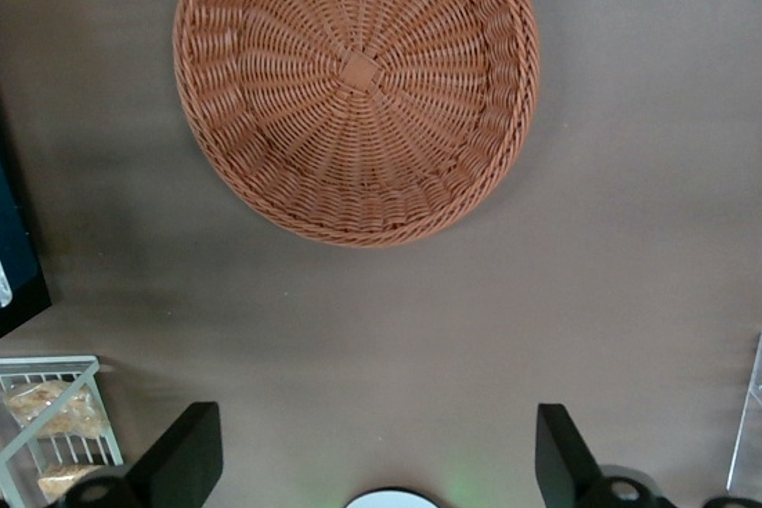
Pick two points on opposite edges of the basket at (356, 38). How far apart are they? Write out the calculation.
Actual span ≈ 29.0 cm
Edge pixels: (176, 73), (537, 73)
Apparent span = 537 - 176 = 361 px
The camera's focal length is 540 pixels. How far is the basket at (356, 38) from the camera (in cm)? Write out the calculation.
Distance from the camera = focal length * actual span / apparent span = 540 * 29.0 / 361 = 43.4 cm
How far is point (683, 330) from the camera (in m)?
0.558
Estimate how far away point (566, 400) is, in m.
0.600
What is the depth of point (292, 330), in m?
0.583
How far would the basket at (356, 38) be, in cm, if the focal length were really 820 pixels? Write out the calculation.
Distance from the camera = focal length * actual span / apparent span = 820 * 29.0 / 361 = 65.9 cm
